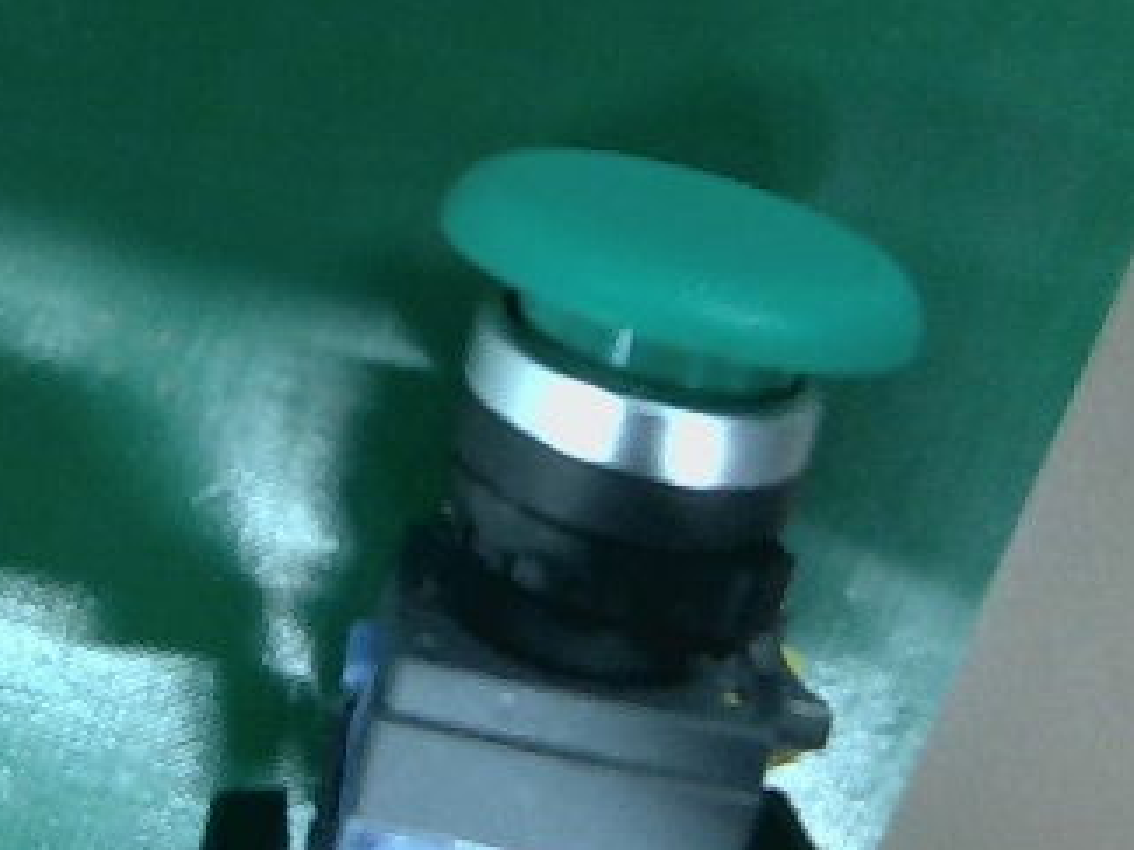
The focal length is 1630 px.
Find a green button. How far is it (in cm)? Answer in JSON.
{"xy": [673, 274], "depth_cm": 12.1}
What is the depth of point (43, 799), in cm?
15.4
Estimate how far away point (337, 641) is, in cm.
15.2
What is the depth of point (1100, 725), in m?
0.250
